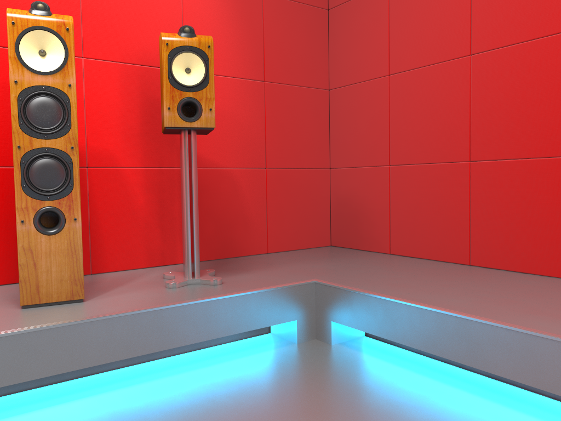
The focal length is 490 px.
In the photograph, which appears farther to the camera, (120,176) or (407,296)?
(120,176)

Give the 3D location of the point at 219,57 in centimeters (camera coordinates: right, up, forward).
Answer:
(-33, 83, 263)

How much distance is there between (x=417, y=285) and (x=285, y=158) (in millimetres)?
1276

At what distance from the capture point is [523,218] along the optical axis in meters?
2.12

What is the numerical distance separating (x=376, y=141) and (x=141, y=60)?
1346 mm

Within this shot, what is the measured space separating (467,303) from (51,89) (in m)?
1.58

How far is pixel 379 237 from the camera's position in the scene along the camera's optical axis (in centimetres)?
281

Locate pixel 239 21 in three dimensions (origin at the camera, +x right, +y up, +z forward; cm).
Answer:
(-23, 105, 270)

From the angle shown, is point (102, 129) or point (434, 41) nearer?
point (102, 129)

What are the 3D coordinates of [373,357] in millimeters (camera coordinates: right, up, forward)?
(352, -555, 1840)

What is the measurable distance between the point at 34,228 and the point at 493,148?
6.33 ft

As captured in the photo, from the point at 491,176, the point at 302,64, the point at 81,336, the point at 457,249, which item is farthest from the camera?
the point at 302,64

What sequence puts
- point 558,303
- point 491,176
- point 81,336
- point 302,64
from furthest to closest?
point 302,64
point 491,176
point 558,303
point 81,336

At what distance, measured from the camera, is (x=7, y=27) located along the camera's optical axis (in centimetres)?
160

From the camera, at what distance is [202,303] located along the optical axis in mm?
1740

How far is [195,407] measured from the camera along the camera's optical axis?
57.2 inches

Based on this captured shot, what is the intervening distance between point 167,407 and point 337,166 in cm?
196

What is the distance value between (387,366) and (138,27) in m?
1.91

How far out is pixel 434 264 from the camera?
2.40m

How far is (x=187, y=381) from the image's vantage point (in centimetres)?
164

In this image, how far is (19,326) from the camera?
56.8 inches

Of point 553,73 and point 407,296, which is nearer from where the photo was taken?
point 407,296

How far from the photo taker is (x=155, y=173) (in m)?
2.44
